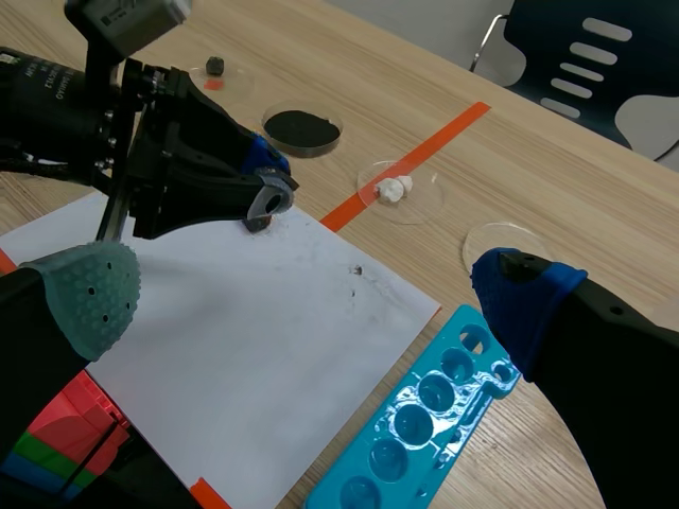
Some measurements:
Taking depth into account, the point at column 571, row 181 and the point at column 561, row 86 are 83.8 cm apart.
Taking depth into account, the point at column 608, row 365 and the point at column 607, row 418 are 1.0 cm apart.
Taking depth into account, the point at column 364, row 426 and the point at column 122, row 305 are 20.6 cm apart.
